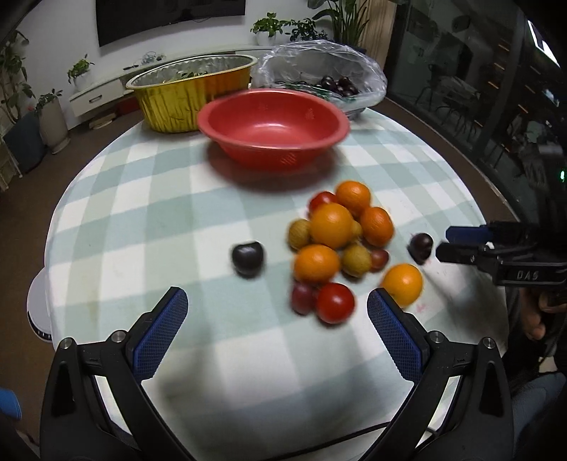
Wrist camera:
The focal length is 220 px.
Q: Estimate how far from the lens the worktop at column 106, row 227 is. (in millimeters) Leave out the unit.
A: 190
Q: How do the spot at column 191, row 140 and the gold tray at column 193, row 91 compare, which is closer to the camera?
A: gold tray at column 193, row 91
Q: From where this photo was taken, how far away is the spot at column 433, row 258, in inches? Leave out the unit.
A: 8
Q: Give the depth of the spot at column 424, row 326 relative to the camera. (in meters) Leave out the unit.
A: 0.16
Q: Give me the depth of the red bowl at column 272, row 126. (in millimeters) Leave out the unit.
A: 327
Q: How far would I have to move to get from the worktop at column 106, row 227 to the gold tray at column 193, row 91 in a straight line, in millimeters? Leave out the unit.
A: 219
